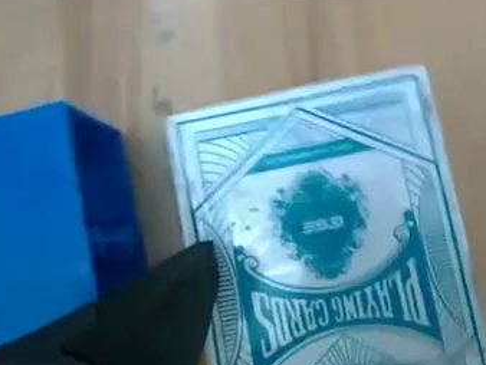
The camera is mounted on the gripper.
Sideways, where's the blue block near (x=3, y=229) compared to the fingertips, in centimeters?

7.0 cm to the left

